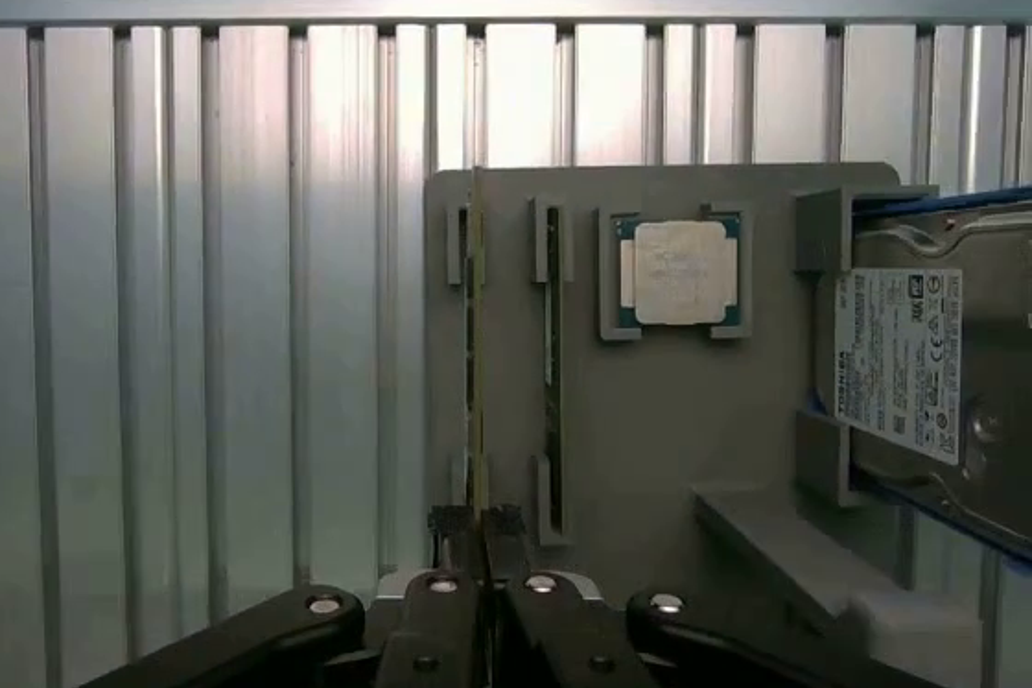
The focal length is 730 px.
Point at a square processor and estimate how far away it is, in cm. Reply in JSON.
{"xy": [677, 272], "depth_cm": 30.2}
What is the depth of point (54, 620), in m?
0.337
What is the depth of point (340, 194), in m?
0.325
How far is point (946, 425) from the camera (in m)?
0.226
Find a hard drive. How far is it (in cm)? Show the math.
Position in the image: (913, 364)
Endpoints: (923, 201), (923, 508)
Apparent size = 508 − 201 = 307 px
Actual size ≈ 10.3 cm
Distance = focal length × actual size / apparent size = 730 × 10.3 / 307 = 24.5 cm
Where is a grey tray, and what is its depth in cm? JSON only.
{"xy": [627, 467], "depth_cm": 31.9}
